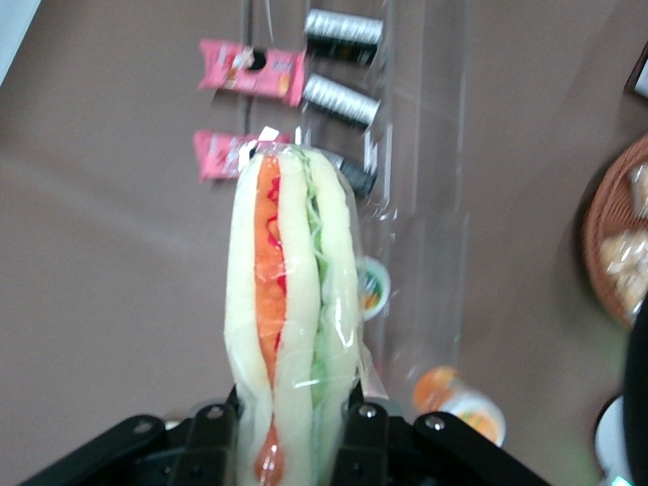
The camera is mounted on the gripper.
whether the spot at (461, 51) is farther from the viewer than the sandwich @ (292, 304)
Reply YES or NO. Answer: YES
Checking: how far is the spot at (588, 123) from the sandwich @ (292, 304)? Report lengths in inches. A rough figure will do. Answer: 23
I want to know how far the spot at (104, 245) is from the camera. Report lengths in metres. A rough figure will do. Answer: 0.52
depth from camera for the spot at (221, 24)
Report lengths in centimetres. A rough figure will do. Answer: 51
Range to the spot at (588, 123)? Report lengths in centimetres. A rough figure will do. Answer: 53
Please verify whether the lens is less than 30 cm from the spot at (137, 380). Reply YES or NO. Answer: NO
